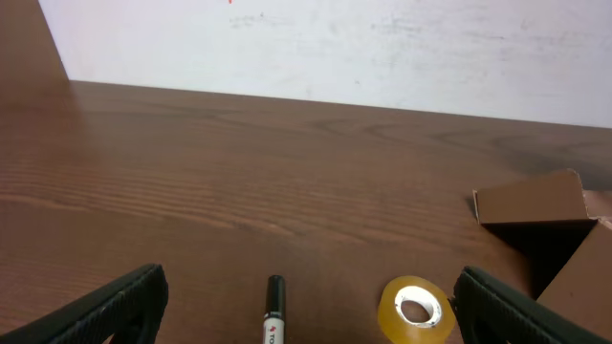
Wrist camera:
If a pan meant to centre the tape roll at (408, 288) went the right way but far too far, which edge of the view would the tape roll at (408, 288) drift toward, right or left?
Left
Seen from the camera, does reaching the black marker at (274, 295) from its left put the hand between the tape roll at (408, 288) and the black marker at (274, 295)?
No
